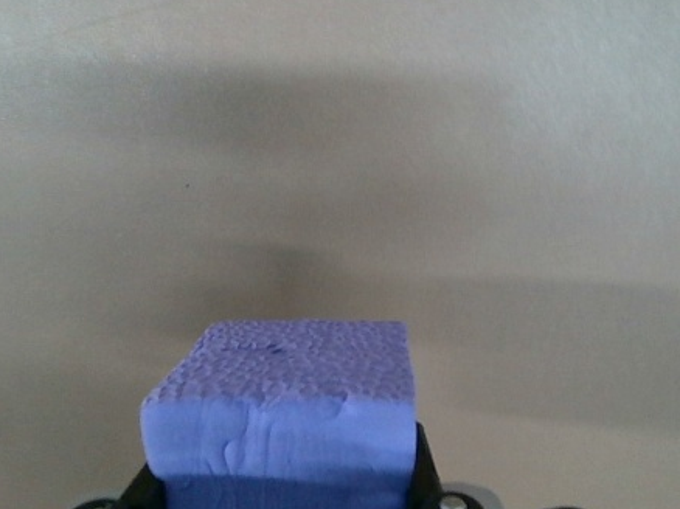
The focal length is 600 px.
please estimate depth for pixel (x=357, y=132)
Give it in centimetres. Roughly is fine.
=> about 25 cm
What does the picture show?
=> A purple-blue foam-like block sits at the bottom edge of the view, between dark gripper parts, above a plain beige-grey surface.
Camera distance of pixel (x=392, y=472) (centimetres)? Roughly is fine.
=> about 12 cm
In terms of distance from the camera, does pixel (x=59, y=239) exceed the purple block at (x=286, y=398)?
=> yes
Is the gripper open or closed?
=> It looks partly open, with its dark parts on either side of a block.
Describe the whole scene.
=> A plain beige-grey surface with soft, blurry shadows fills most of the view. At the bottom, a purple-blue block with a bumpy top and a smoother front sits between black gripper parts.
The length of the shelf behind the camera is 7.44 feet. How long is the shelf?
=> 7.44 feet
